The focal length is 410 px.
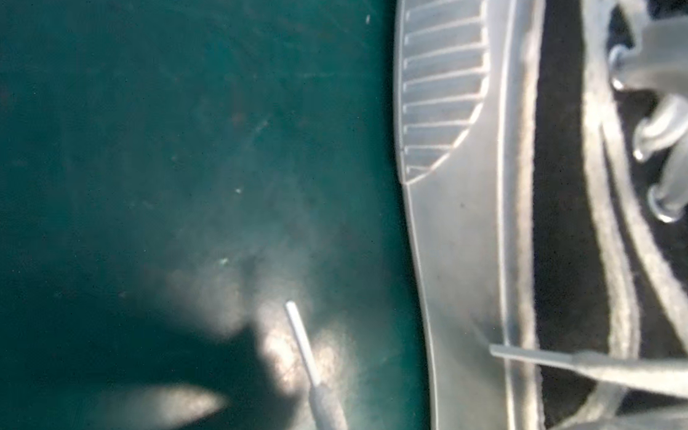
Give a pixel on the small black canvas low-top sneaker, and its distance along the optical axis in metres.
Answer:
(576, 264), 0.086 metres

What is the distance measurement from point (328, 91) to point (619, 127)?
0.202ft

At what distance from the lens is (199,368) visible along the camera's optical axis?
0.09m

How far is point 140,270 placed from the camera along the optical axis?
0.08 m

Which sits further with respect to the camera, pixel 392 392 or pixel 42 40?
pixel 392 392

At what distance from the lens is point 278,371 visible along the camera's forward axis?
0.324 ft

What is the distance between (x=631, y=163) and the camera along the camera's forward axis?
0.09 m

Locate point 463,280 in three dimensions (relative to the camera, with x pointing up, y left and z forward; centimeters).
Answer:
(-1.5, -2.8, 9.9)

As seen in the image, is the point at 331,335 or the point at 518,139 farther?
the point at 331,335

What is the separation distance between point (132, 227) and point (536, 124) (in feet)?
0.26

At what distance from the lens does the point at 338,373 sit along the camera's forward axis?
11.0 cm

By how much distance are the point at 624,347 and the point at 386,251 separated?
5.5 centimetres

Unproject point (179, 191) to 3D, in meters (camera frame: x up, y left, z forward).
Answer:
(0.004, 0.032, 0.078)

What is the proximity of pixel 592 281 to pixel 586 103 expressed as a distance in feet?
0.11

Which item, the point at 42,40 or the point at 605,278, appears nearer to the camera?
the point at 42,40

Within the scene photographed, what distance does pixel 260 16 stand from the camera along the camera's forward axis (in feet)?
0.27

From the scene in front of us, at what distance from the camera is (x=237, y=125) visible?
0.08 metres

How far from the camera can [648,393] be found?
8.5cm
